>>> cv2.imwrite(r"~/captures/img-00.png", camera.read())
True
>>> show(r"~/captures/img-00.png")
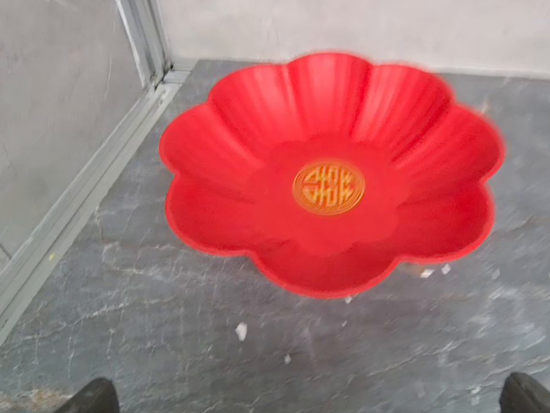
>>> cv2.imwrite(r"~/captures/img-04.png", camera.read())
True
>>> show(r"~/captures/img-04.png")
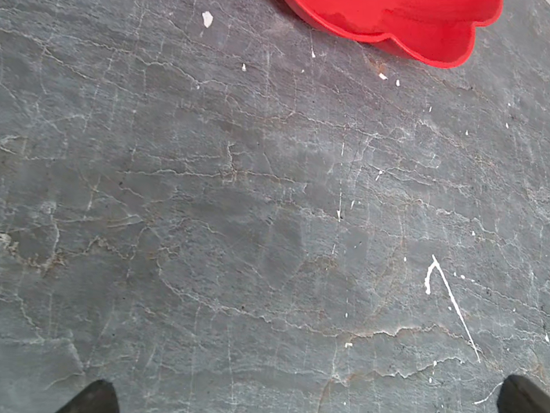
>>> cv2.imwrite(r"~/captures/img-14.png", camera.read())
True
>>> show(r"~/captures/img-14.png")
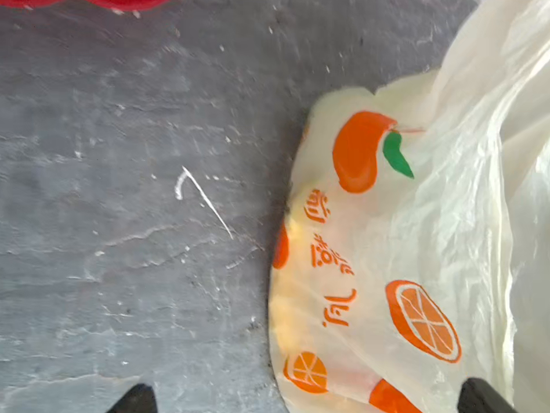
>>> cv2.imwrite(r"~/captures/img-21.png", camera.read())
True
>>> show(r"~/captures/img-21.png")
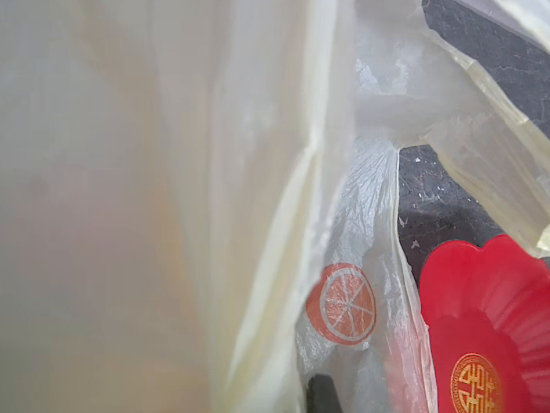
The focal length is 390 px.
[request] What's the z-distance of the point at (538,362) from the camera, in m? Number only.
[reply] 0.39
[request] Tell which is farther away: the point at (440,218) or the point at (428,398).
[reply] point at (440,218)
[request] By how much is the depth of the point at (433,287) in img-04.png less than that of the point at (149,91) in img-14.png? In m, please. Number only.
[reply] 0.07
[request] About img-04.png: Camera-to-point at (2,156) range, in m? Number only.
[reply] 0.17
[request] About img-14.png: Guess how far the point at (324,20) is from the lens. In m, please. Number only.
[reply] 0.42
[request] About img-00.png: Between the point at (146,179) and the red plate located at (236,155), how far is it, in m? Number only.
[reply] 0.08
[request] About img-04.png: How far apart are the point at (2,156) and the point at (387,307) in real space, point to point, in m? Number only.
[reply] 0.21
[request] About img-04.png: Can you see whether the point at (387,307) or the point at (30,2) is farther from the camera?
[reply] point at (387,307)
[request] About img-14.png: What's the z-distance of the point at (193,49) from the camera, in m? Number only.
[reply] 0.34
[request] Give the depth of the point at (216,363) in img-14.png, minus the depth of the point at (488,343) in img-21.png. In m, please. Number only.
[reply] -0.05
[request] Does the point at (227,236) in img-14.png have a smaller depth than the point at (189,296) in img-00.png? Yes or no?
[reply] no
